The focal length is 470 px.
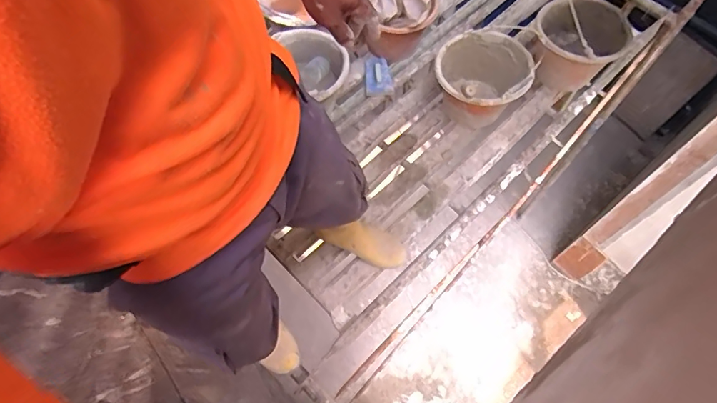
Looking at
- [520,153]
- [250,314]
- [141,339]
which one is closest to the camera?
[250,314]

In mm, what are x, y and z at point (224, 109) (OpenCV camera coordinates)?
(-108, -74, 379)

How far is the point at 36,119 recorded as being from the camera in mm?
217

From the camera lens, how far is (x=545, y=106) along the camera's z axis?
1587 millimetres

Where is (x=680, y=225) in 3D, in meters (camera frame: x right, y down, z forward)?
(0.471, 0.035, 0.686)

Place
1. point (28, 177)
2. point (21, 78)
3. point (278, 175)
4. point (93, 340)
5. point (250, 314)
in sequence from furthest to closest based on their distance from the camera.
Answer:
point (93, 340) > point (250, 314) > point (278, 175) > point (28, 177) > point (21, 78)

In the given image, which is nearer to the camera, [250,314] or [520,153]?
[250,314]

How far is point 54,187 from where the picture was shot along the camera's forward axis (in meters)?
0.26

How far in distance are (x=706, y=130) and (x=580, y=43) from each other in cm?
74.6

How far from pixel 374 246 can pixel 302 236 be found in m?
0.22

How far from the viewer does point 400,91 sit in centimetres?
159.0

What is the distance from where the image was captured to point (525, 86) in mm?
1322

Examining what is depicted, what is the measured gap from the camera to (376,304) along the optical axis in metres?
1.27

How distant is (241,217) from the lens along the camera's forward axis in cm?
55.4

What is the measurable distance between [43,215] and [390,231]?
1.12 metres

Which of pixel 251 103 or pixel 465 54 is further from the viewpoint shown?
pixel 465 54

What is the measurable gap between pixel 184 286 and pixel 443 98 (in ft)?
3.81

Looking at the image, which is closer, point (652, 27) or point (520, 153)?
point (520, 153)

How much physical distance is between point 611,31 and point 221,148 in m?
1.44

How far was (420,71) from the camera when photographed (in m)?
1.63

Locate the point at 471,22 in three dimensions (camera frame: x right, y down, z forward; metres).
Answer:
(0.421, -0.665, 1.745)

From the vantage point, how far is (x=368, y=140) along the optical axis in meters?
1.54

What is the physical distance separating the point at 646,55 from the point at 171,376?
2.09m
